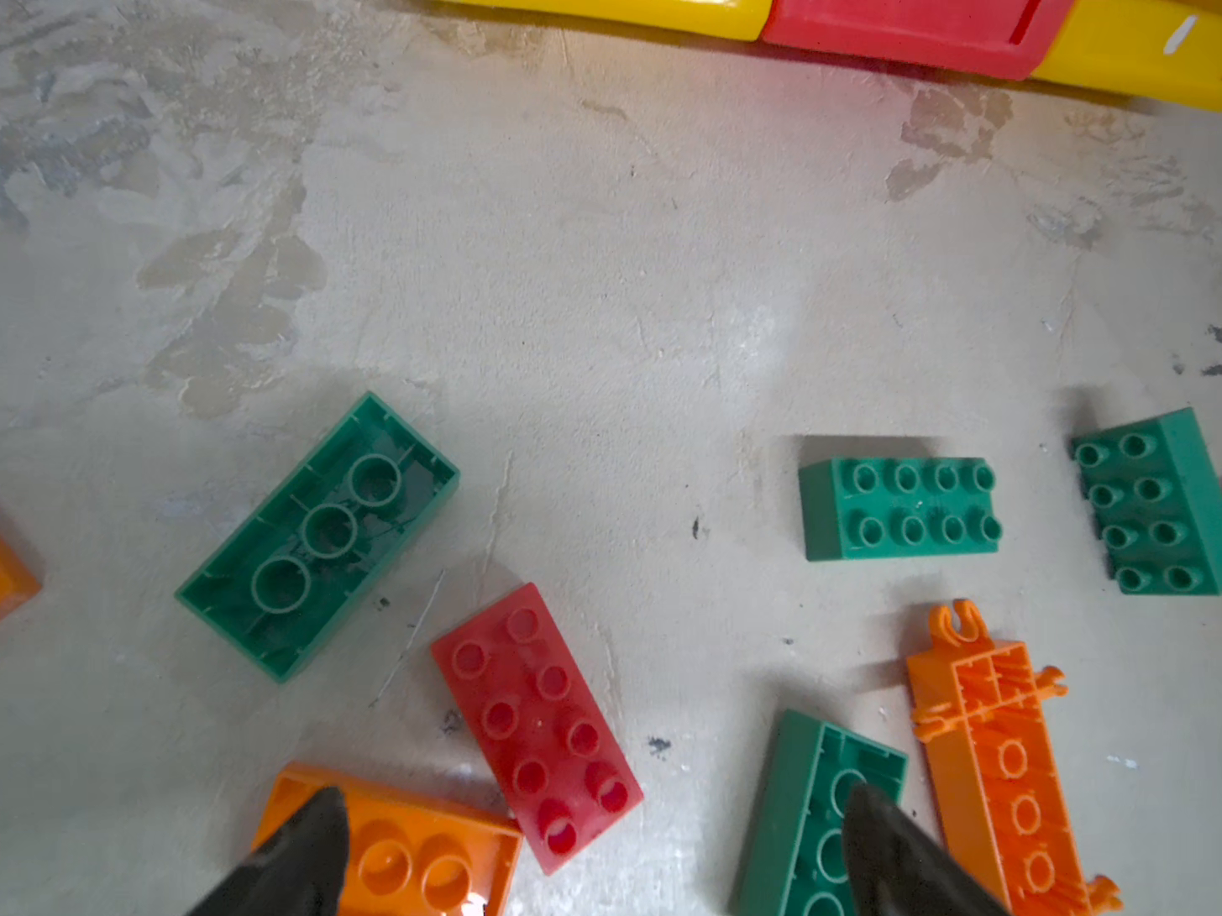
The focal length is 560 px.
Input: Camera's view: is leftward or rightward the way to push the green brick at pixel (x=805, y=871) so it ends up touching the red brick at pixel (x=534, y=724)?
(A) rightward
(B) leftward
Output: B
Input: Drag the green brick at pixel (x=805, y=871) horizontally toward the nearest side edge of the frame. Which of its sides is at the back, left or right?
(A) left
(B) right
Output: A
Input: Which has less clearance from the photo's bottom edge, the red brick at pixel (x=534, y=724) or the orange brick at pixel (x=431, y=871)?
(A) the red brick
(B) the orange brick
Output: B
